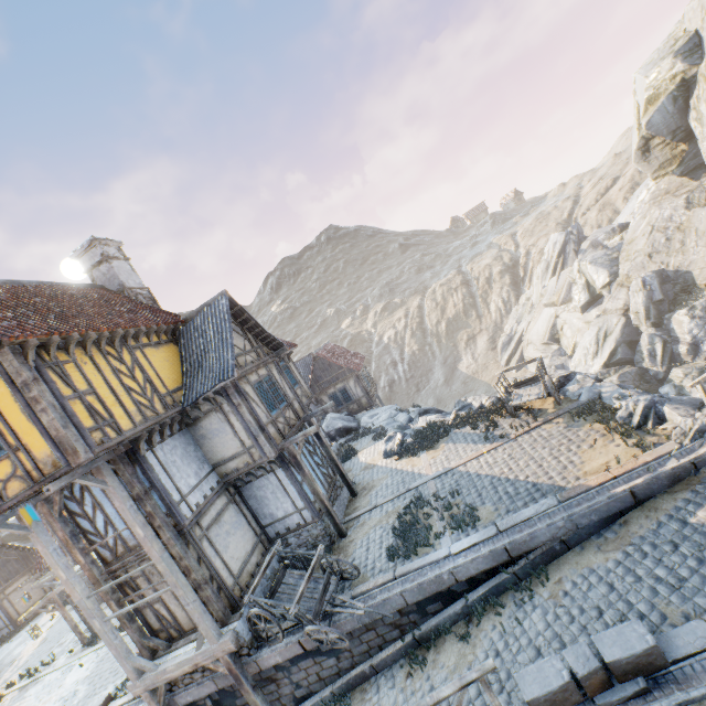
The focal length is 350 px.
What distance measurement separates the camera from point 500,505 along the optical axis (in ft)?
32.6

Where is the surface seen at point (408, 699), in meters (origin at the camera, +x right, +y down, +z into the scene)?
(1.31, 8.13, 8.27)

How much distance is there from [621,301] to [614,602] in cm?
2935

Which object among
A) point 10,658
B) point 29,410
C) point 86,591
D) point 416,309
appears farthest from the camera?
point 416,309

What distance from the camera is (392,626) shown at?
941cm

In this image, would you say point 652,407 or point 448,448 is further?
point 448,448

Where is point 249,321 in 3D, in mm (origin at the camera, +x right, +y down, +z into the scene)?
(-4232, -1290, 14484)

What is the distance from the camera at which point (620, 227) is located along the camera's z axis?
32906 millimetres

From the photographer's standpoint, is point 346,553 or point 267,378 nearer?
point 346,553

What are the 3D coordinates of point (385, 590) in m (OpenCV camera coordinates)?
(0.86, 6.28, 9.32)

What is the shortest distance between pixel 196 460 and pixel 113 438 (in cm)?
354

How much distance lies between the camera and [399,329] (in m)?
64.8

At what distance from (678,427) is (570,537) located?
3.80 meters

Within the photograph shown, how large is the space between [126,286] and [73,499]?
27.0 ft

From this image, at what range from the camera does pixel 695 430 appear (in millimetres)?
8273

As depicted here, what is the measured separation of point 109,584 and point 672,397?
53.8ft

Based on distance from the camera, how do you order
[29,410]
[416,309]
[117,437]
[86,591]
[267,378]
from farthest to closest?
[416,309], [267,378], [86,591], [117,437], [29,410]

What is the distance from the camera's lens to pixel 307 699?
32.8 feet

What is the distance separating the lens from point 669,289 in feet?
83.1

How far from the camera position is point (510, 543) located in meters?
8.55

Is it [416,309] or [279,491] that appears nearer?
[279,491]

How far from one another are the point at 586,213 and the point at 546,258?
657 inches

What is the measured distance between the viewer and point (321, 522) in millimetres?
12781
